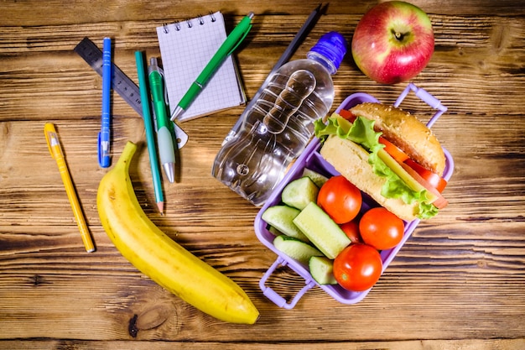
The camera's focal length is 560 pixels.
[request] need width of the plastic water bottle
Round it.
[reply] 7 cm.
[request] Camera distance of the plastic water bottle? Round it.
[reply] 61 cm.
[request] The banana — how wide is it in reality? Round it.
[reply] 4 cm.
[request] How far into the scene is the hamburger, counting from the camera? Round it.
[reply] 50 cm.
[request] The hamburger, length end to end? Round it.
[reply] 13 cm.
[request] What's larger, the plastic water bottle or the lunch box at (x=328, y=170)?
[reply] The lunch box.
